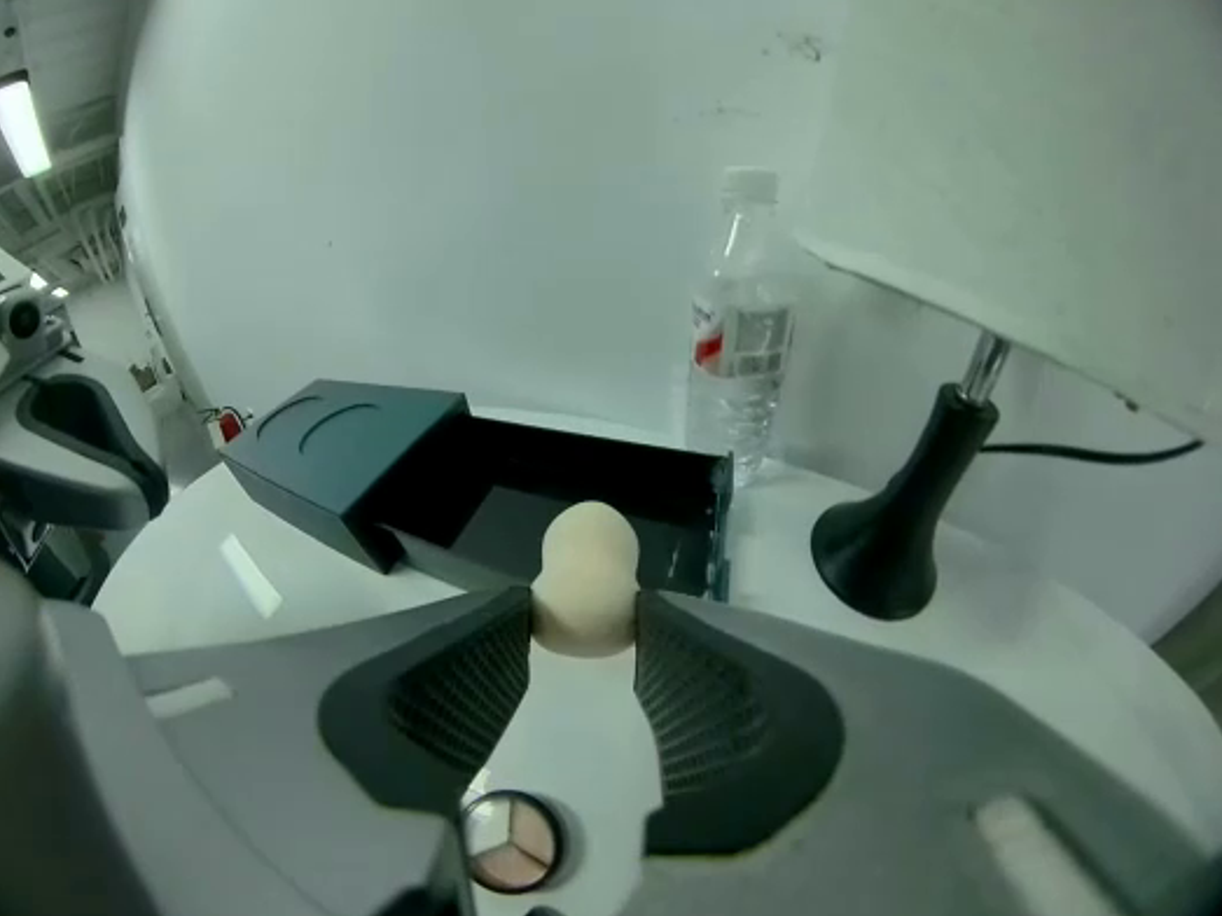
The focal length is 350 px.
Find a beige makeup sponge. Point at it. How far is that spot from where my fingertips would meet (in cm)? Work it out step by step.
Where the fingertips would meet: at (566, 588), depth ~ 10.7 cm
Beige makeup sponge: at (589, 573), depth ~ 11.6 cm
Forward = object depth - fingertip depth = 11.6 - 10.7 = 0.9 cm
Right of the fingertips ~ 0.8 cm
Down from the fingertips ~ -0.1 cm
Straight-line distance = sqrt(forward**2 + right**2 + down**2) = sqrt(0.9**2 + 0.8**2 + (-0.1)**2) = 1.2 cm
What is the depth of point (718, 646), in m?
0.071
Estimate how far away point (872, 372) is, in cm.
22.5
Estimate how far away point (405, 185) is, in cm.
30.9
